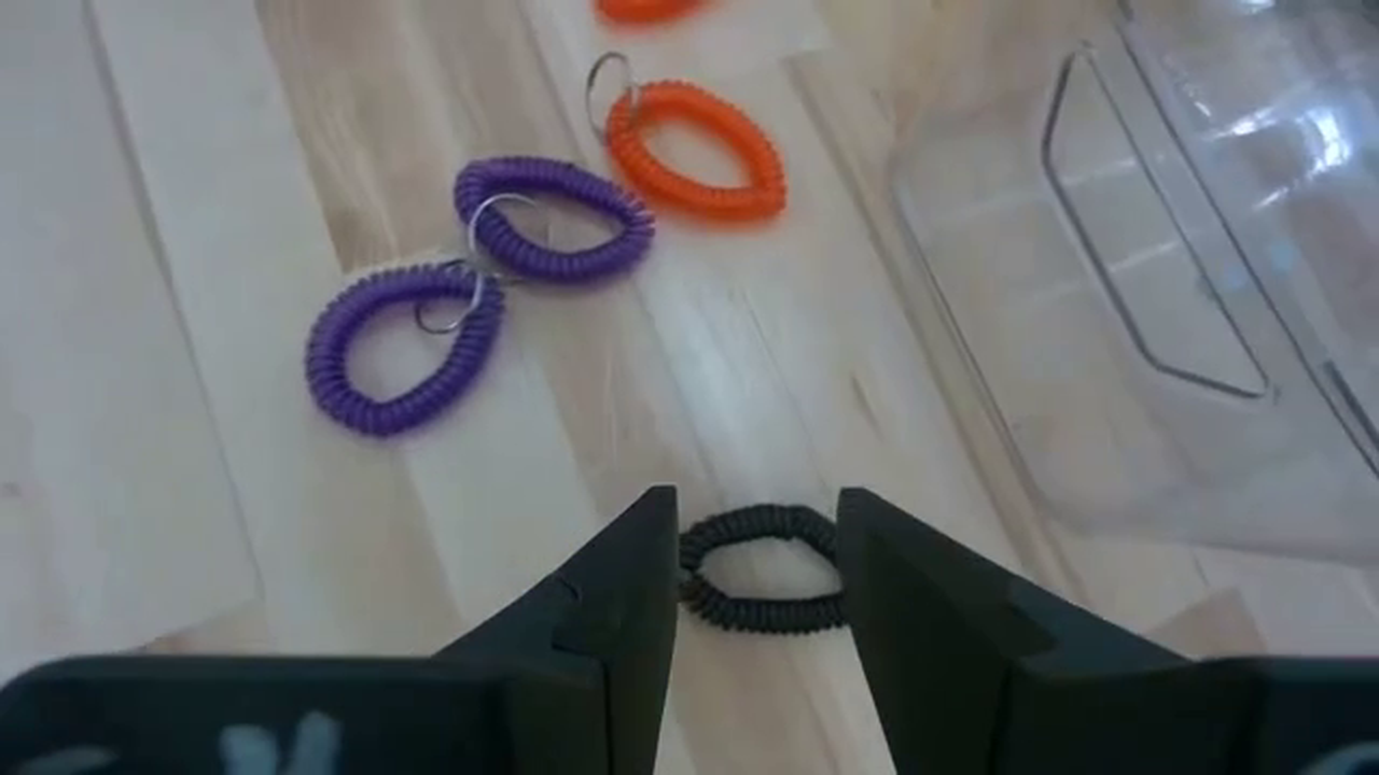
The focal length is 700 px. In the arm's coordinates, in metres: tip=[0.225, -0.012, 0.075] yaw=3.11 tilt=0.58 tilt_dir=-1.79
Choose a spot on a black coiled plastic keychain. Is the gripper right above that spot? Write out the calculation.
Black coiled plastic keychain: at (791, 524)
Where the gripper would land: (693, 525)
Error right in the image ≈ 0.028 m
Error up in the image ≈ 0.001 m
Image right, in the arm's axes = (cos(yaw), sin(yaw)) = (cos(3.11), sin(3.11)) = (-1.000, 0.032)
Image up, in the arm's axes = (-sin(yaw), cos(yaw)) = (-0.032, -1.000)
Move = error right × image right + error up × image up = 0.028 × (-1.000, 0.032) + 0.001 × (-0.032, -1.000) = (-0.028, 0.000) m
Target = tip + move = (0.225, -0.012) + (-0.028, 0.000) = (0.197, -0.012) m
Distance to move = √((-0.028)² + 0.000²) = 0.028 m
Lined up (within 0.02 m)? 0.028 ≥ 0.02, so no
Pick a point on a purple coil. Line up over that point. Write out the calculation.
Purple coil: at (513, 173)
Where the gripper would land: (693, 525)
Error right in the image ≈ -0.053 m
Error up in the image ≈ 0.101 m
Image right, in the arm's axes = (cos(yaw), sin(yaw)) = (cos(3.11), sin(3.11)) = (-1.000, 0.032)
Image up, in the arm's axes = (-sin(yaw), cos(yaw)) = (-0.032, -1.000)
Move = error right × image right + error up × image up = -0.053 × (-1.000, 0.032) + 0.101 × (-0.032, -1.000) = (0.050, -0.103) m
Target = tip + move = (0.225, -0.012) + (0.050, -0.103) = (0.275, -0.115) m
Distance to move = √(0.050² + (-0.103)²) = 0.114 m
Lined up to begin with (within 0.02 m)? 0.114 ≥ 0.02, so no
